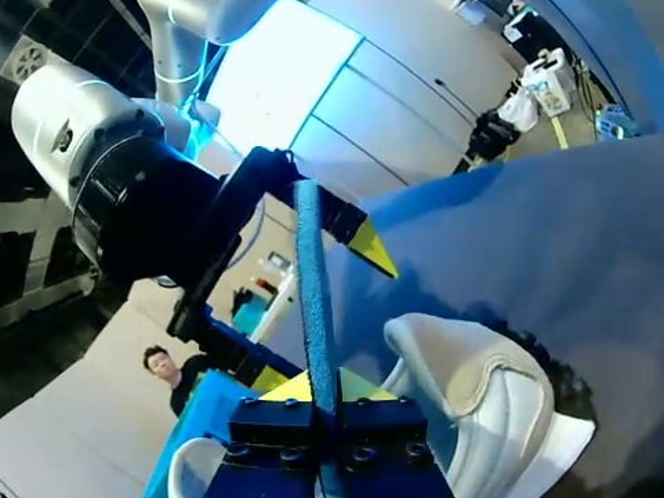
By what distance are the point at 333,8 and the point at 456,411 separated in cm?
265.2

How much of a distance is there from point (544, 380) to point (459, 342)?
4.9 cm

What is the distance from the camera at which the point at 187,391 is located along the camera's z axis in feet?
4.87

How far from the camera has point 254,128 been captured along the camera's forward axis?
163.7 cm

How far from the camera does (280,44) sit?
1.29 metres

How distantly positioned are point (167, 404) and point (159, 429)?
0.27m

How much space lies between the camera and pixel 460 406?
0.08m

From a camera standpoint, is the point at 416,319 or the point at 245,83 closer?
the point at 416,319

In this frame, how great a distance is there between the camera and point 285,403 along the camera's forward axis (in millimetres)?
81

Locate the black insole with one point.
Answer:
(315, 282)

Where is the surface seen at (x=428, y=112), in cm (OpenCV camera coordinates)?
(76.7, -109.0, 205.4)

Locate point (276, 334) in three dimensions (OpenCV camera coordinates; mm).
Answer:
(-178, 276, 905)

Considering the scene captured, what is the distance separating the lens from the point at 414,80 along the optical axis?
198.5 cm

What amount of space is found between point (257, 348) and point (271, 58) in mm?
1654

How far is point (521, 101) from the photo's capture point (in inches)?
62.34

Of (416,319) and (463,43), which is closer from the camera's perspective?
(416,319)

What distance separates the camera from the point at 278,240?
86.19 inches

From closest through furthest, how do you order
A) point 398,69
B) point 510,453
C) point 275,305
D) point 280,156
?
1. point 510,453
2. point 280,156
3. point 275,305
4. point 398,69
